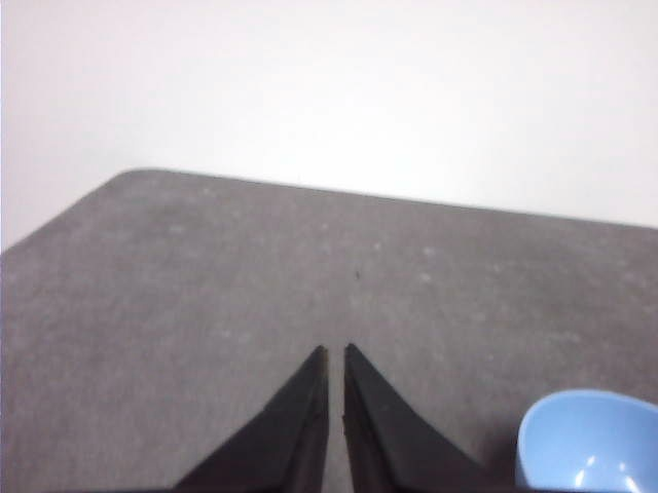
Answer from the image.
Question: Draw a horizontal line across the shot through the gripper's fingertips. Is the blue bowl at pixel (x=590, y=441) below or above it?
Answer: below

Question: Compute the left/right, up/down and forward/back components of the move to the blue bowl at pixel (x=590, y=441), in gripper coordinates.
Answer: 15.7 cm right; 14.5 cm down; 12.6 cm forward

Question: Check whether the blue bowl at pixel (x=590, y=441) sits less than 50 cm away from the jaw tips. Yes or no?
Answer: yes

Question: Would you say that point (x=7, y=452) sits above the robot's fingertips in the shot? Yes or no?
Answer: no

